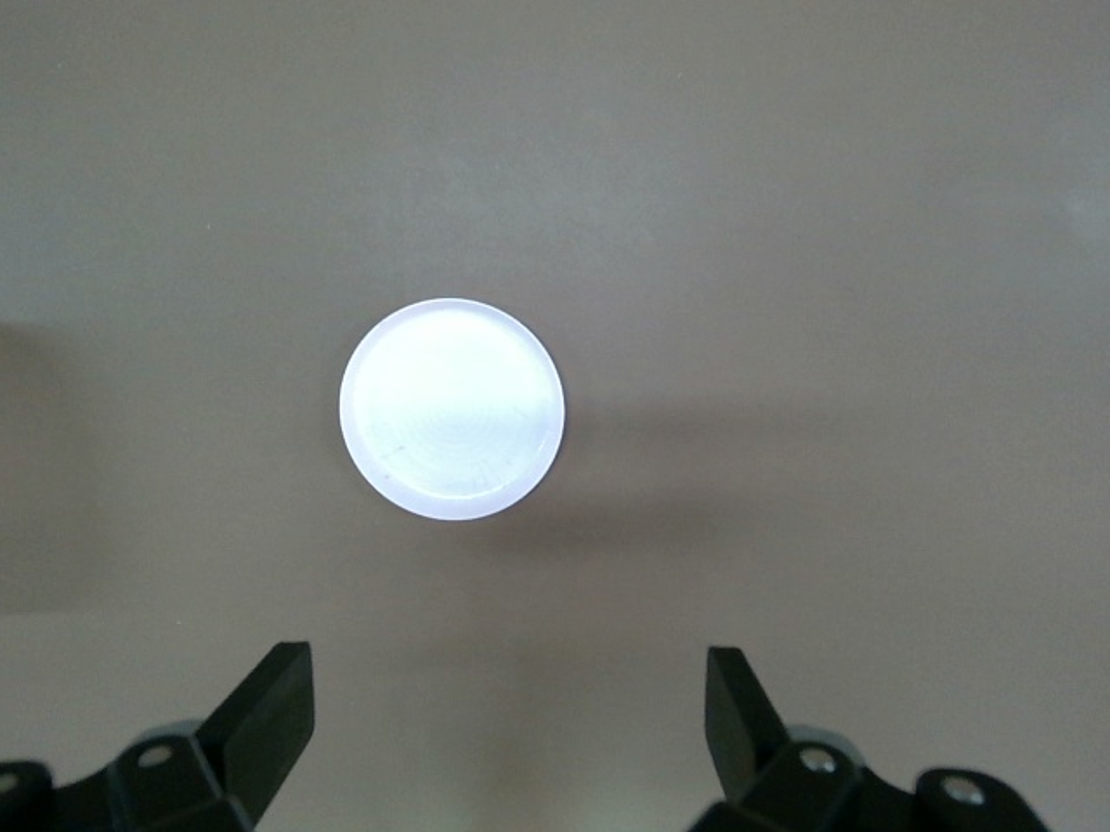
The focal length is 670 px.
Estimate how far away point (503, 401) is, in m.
0.553
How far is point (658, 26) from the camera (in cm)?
51.4
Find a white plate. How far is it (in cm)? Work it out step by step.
Pixel: (453, 409)
Opposite edges: (339, 409), (564, 409)
Size in the image = 564 − 339 = 225 px
True size ≈ 18.4 cm
Distance = focal length × true size / size in the image = 670 × 18.4 / 225 = 54.8 cm
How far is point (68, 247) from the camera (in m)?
0.544
